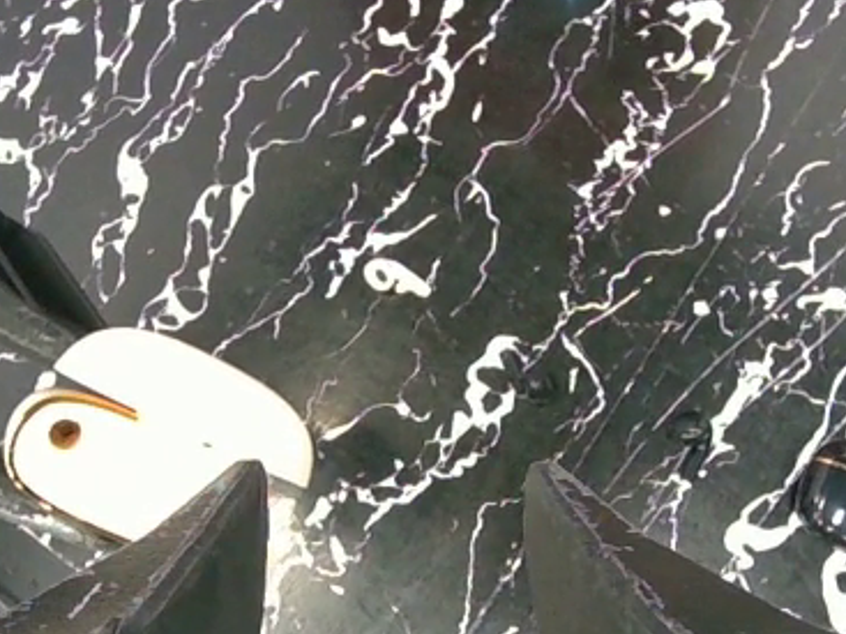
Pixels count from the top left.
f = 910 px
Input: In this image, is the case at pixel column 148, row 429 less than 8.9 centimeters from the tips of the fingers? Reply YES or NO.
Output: YES
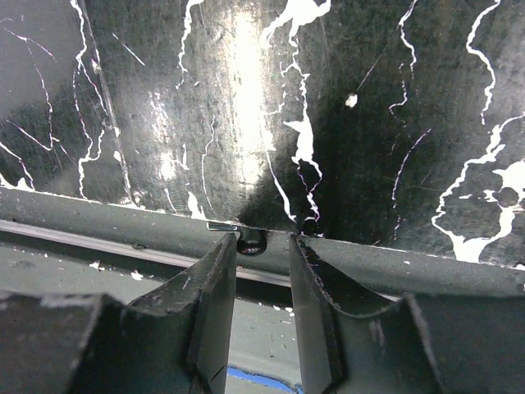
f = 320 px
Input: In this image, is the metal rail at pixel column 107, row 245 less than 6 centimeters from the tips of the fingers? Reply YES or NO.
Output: NO
